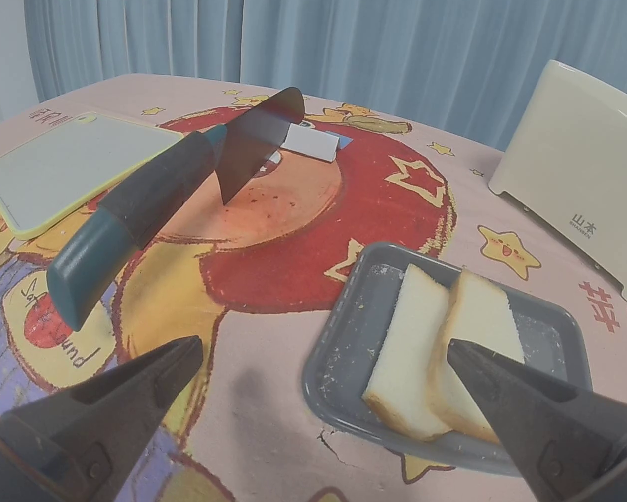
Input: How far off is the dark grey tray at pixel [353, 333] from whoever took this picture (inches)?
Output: 4.9
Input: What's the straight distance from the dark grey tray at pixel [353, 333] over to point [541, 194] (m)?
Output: 0.245
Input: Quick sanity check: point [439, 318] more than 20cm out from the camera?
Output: No.
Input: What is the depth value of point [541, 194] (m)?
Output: 0.203
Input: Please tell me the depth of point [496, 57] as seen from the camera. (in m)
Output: 0.565
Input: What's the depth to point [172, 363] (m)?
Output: 0.079
